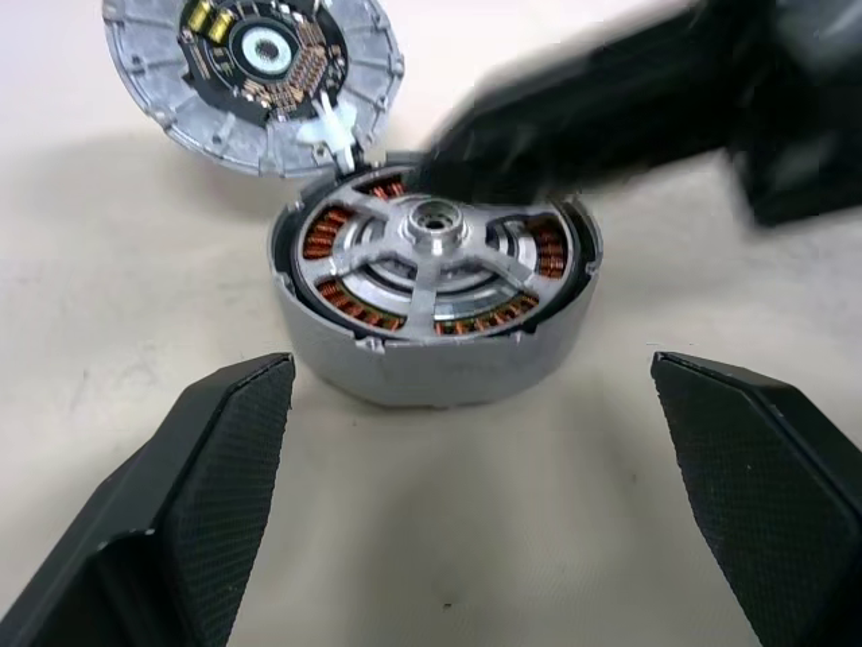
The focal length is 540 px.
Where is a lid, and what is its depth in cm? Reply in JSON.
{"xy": [267, 86], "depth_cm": 16.8}
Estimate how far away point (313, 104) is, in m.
0.17
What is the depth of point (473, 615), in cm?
10.1
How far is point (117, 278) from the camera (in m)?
0.17
